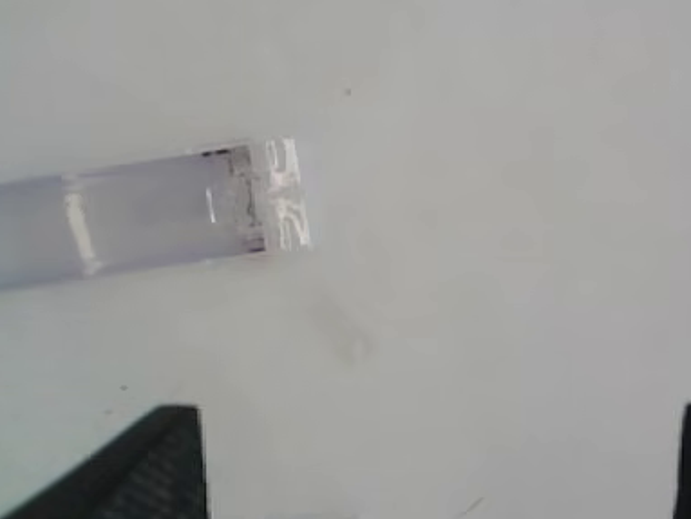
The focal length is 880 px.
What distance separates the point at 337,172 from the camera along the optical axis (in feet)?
0.933

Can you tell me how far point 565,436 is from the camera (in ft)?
0.911

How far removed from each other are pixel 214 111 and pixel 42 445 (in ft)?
0.397

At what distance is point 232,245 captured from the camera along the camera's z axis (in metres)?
0.288

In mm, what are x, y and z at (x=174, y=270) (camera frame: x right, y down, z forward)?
(-54, 4, 291)

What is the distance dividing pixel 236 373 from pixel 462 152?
4.00 inches

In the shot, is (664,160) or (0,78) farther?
(0,78)

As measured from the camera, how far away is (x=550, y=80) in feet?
0.906

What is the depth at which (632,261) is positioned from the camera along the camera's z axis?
0.899 ft

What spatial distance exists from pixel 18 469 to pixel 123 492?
0.221 metres

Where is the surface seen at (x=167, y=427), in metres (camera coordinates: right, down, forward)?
(-0.022, 0.021, 0.111)

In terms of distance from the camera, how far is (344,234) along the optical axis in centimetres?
28.4

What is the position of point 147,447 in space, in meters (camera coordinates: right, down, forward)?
(-0.023, 0.022, 0.106)

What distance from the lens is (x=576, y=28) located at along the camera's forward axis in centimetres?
27.5

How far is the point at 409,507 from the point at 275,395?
57 millimetres

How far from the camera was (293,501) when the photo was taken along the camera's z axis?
0.288 m

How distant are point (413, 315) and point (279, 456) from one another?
0.063m

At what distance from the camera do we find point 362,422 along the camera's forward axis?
285 mm

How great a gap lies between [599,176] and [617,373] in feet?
0.208

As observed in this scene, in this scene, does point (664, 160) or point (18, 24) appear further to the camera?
point (18, 24)
